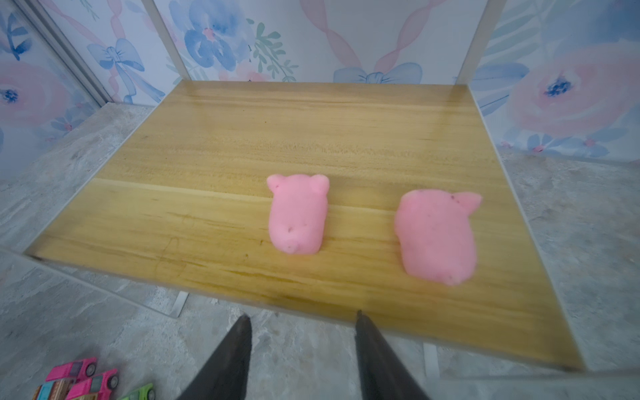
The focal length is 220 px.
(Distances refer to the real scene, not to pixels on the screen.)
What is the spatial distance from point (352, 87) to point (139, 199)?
0.20 m

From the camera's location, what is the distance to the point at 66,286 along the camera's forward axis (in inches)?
11.90

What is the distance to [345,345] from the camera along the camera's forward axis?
0.24m

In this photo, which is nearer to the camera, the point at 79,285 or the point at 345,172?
the point at 345,172

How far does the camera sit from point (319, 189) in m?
0.11

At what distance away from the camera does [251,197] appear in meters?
0.15

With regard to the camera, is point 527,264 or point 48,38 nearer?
point 527,264

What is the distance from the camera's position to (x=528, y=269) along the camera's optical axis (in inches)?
4.25

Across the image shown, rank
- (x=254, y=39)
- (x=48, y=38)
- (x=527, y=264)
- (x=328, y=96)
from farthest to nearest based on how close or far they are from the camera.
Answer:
(x=48, y=38) → (x=254, y=39) → (x=328, y=96) → (x=527, y=264)

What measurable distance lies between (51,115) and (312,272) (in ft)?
2.49

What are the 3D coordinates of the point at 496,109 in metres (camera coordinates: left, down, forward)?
(-0.314, -0.135, 0.362)

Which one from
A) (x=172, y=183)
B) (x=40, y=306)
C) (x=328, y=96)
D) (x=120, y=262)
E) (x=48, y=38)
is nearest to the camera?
(x=120, y=262)

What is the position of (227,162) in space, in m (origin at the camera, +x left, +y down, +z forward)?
(0.057, -0.026, 0.170)

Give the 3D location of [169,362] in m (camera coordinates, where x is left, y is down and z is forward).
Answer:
(0.143, 0.165, 0.242)

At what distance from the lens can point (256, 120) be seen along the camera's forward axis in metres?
0.20

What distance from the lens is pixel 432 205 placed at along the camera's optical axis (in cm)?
10.2

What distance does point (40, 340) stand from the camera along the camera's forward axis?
26.5 centimetres

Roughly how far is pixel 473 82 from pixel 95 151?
0.71 metres

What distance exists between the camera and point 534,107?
345 millimetres

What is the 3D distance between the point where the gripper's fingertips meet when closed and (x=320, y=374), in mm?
175

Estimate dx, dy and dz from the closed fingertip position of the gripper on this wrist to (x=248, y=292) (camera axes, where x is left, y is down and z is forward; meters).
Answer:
(0.027, -0.006, 0.020)

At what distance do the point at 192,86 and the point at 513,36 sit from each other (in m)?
0.41

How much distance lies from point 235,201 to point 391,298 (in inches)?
4.15

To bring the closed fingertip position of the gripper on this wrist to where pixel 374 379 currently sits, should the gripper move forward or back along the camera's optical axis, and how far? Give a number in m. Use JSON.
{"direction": "back", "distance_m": 0.023}

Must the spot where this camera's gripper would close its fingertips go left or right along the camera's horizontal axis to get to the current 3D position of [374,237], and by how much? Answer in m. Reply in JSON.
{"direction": "right", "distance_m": 0.041}

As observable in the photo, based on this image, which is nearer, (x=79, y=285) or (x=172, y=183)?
(x=172, y=183)

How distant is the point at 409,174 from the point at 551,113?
0.38 metres
